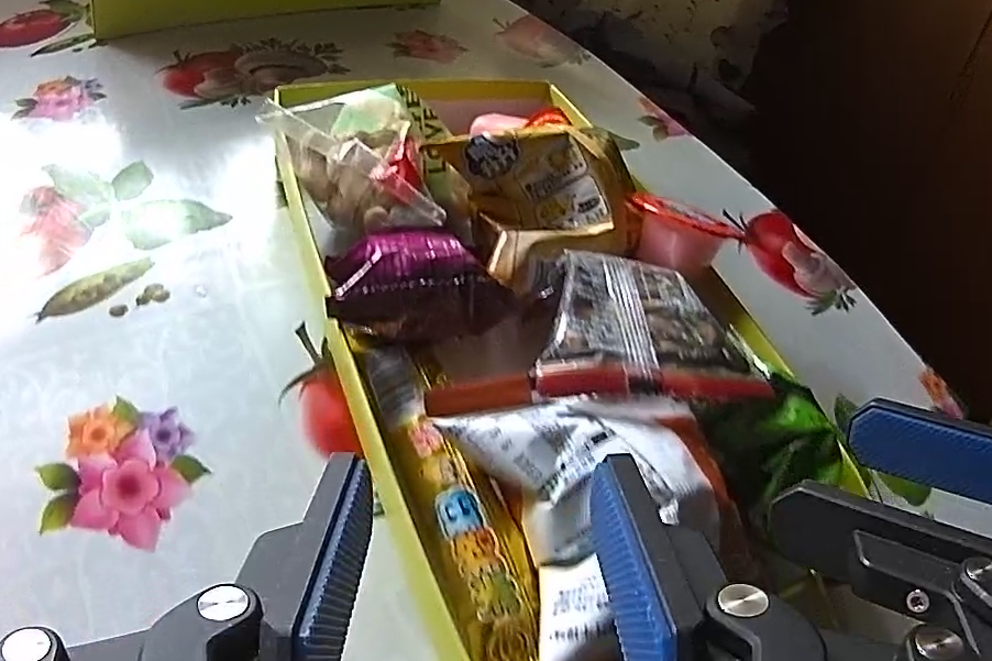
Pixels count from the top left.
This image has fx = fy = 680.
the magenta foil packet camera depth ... 0.215 m
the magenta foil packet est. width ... 0.038 m
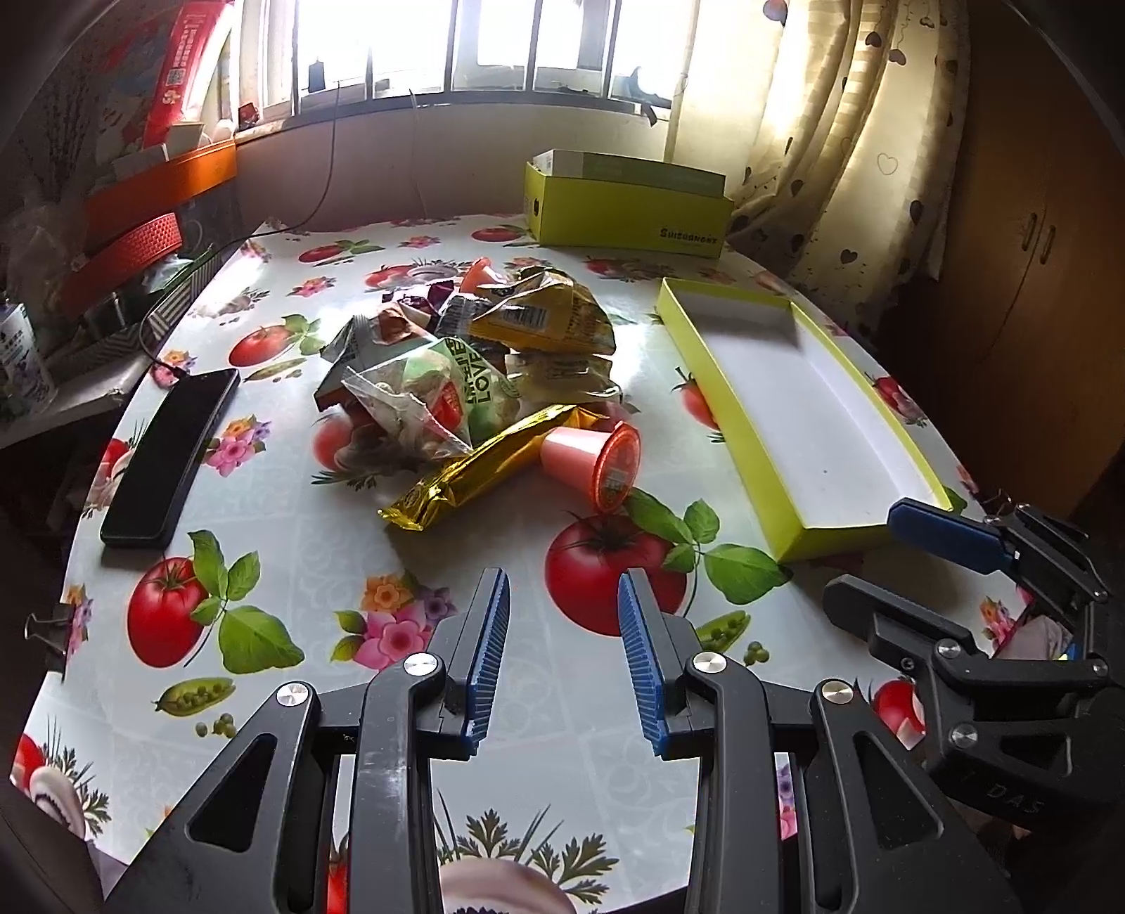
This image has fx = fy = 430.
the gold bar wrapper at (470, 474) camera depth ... 0.210 m
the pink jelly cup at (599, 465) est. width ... 0.048 m
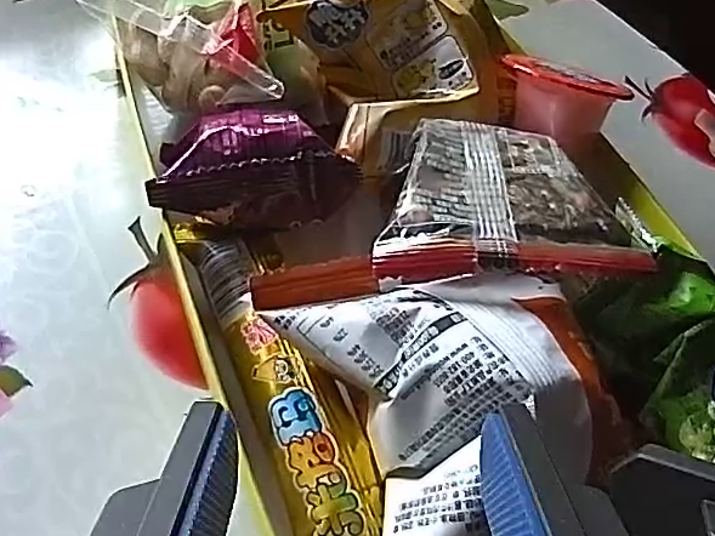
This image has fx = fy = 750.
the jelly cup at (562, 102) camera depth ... 0.240 m
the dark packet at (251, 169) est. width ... 0.038 m
